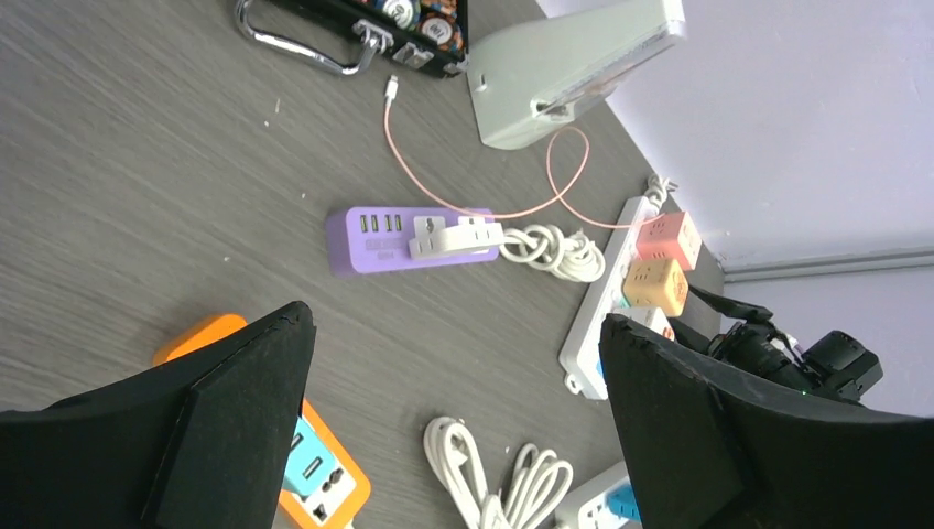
**Question:** If the orange power strip at (341, 501) stays put and the long white power strip at (578, 357) is nudged sideways toward it, is the long white power strip at (578, 357) nudged left or right?
**Answer:** left

**Question:** A speaker who always confuses left and right asks for 'the left one' of the orange power strip at (341, 501) and the long white power strip at (578, 357) in this picture. Which do they actually want, the long white power strip at (578, 357) or the orange power strip at (341, 501)?
**Answer:** the long white power strip

**Question:** Is `depth(the long white power strip at (578, 357)) - depth(the orange power strip at (341, 501))` positive or negative?
**Answer:** positive

**Question:** To get the long white power strip at (578, 357) sharp after focusing on the orange power strip at (341, 501), would the focus have to move closer in?
**Answer:** no

